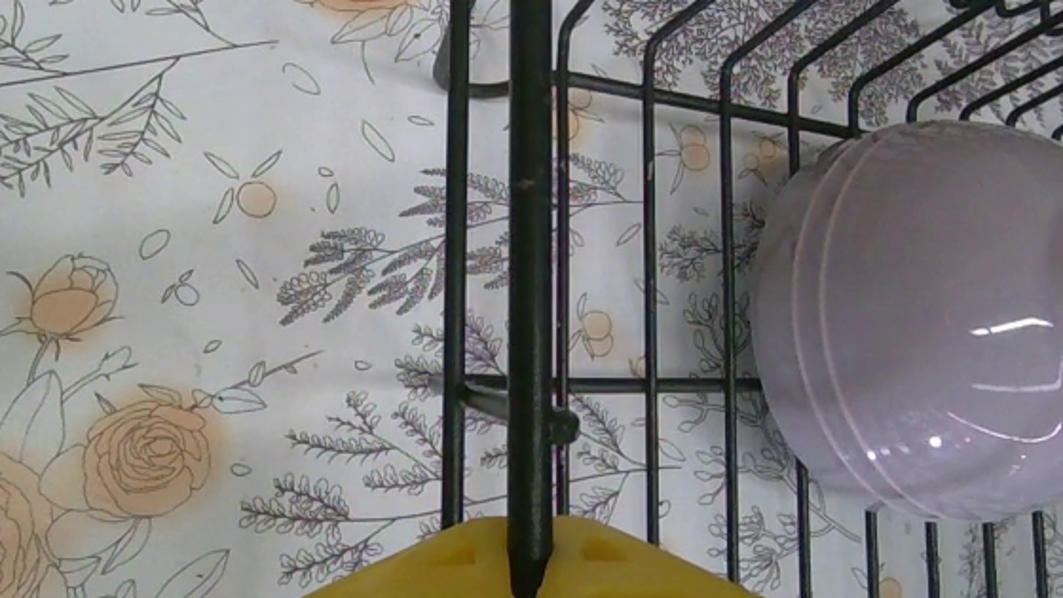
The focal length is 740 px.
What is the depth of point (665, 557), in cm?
7.9
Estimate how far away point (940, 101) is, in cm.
28.7
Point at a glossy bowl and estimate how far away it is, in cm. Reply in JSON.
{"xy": [934, 293], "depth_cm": 15.5}
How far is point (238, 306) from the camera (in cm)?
17.9
